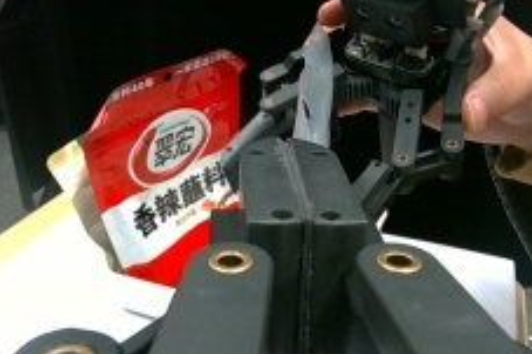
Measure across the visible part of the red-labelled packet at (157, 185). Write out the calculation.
Actual size ≈ 17.9 cm
Edge pixels: (153, 279), (164, 68)
Size in the image = √((164 − 153)² + (279 − 68)²) = 211 px
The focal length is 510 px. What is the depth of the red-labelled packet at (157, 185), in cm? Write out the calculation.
Depth = focal length × actual size ÷ size in the image = 510 × 17.9 ÷ 211 = 43.3 cm
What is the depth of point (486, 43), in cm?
26.9
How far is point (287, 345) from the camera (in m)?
0.094
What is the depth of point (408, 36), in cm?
24.8
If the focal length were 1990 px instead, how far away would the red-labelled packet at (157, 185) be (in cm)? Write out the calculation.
Depth = focal length × actual size ÷ size in the image = 1990 × 17.9 ÷ 211 = 168.8 cm
